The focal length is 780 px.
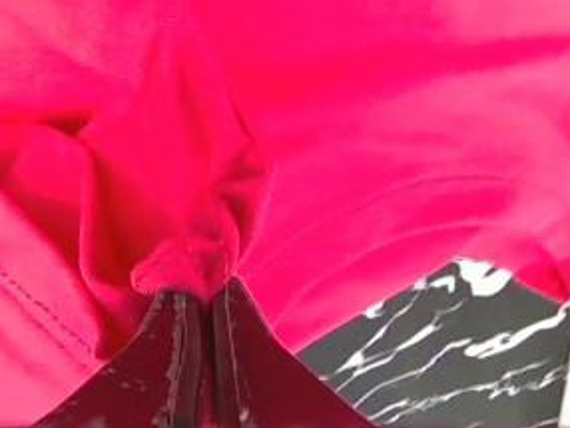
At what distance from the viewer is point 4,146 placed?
0.627 ft

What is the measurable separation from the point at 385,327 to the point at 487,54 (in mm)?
135

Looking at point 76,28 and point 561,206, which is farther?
point 561,206

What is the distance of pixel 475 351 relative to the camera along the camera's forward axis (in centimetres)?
38.0

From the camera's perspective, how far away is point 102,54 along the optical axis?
18.6 cm

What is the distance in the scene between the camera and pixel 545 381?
1.385 ft

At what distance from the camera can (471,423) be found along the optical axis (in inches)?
16.62

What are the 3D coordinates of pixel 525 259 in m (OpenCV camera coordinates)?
(0.098, 0.018, 0.332)

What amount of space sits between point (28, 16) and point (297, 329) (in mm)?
158

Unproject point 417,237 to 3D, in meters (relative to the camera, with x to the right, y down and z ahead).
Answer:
(0.048, 0.008, 0.290)

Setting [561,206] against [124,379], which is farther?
[561,206]

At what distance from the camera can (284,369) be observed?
0.094 meters

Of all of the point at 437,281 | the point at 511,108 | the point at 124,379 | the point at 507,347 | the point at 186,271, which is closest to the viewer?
the point at 124,379

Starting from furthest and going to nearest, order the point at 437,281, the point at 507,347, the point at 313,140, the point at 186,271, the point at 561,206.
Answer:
1. the point at 507,347
2. the point at 437,281
3. the point at 561,206
4. the point at 313,140
5. the point at 186,271

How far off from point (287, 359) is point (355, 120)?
0.162 metres

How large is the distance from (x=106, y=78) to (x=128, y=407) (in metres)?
0.123

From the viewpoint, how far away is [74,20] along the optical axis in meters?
0.182

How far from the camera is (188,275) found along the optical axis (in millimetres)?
134

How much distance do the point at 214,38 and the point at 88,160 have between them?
0.205 feet

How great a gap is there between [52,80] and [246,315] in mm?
106

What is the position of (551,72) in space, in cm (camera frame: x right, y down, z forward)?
(8.8, -4.8, 26.7)

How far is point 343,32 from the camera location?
23.6 centimetres
